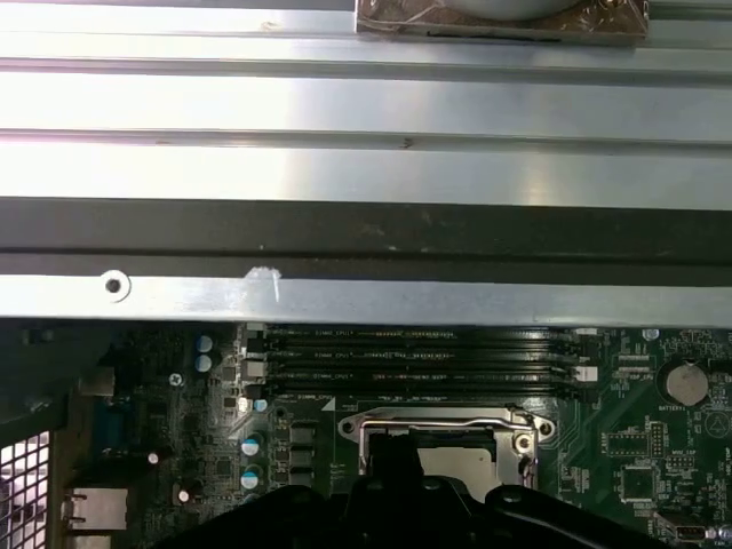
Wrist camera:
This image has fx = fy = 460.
point column 340, row 23 vs point column 286, row 379 closest: Point column 286, row 379
point column 344, row 456-to-point column 407, row 112 depth gap: 34mm
est. distance point column 308, row 398 to point column 340, row 23: 204mm
distance from point column 344, row 456 to point column 284, row 410: 36mm
Euclidean distance point column 407, row 112 to point column 703, row 421: 215mm
lens-to-point column 284, row 410 distance: 215mm
point column 703, row 421 depth (from camera): 217mm
